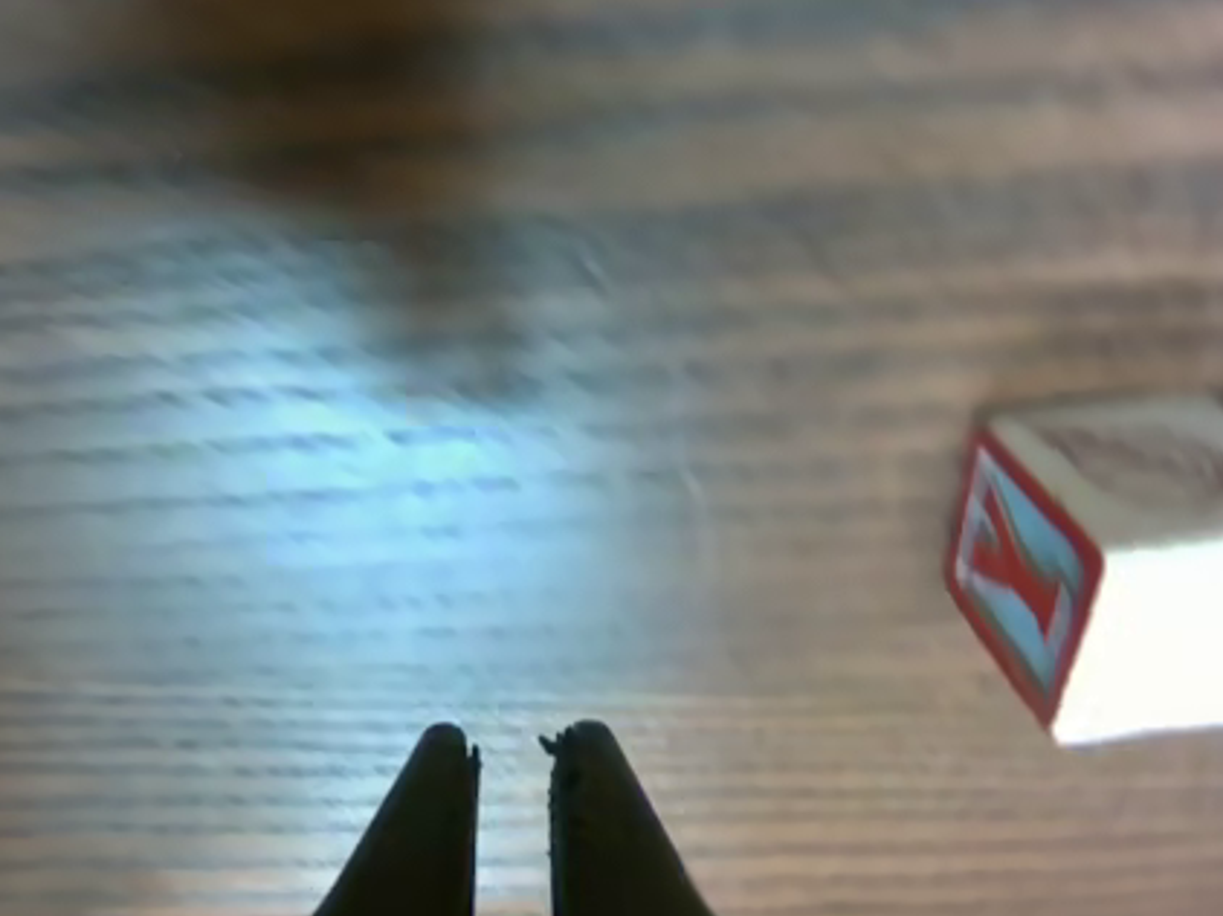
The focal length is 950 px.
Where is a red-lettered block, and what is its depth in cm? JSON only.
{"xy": [1157, 566], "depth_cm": 10.2}
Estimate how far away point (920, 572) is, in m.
0.140
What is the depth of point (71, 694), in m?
0.140
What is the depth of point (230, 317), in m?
0.109
